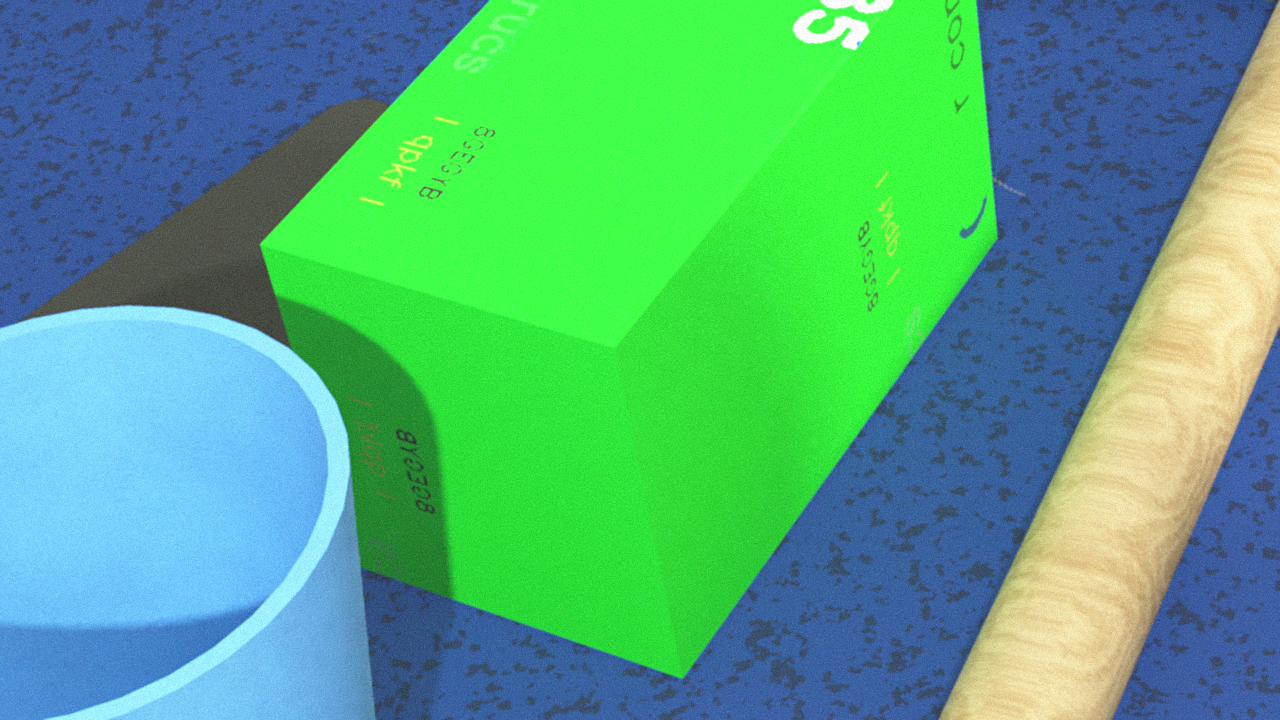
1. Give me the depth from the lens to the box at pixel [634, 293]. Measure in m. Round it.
about 0.48 meters
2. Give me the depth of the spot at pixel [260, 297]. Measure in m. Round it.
about 0.60 meters
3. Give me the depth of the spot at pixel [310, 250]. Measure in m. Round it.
about 0.50 meters
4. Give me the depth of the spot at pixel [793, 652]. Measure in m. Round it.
about 0.52 meters
